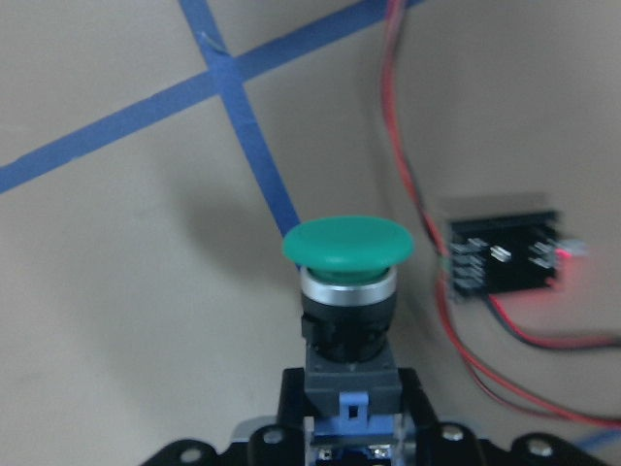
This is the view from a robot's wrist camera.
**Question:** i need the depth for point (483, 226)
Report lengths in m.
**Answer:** Roughly 0.189m.

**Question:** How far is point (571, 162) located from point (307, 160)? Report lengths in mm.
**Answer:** 118mm or so.

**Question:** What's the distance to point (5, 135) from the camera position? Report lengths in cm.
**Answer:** Around 18.7cm.

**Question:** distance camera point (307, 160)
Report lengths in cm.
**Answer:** Roughly 19.5cm.

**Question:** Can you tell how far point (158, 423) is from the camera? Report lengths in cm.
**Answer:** Approximately 22.2cm.

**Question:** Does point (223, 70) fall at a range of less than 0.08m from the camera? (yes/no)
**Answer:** no

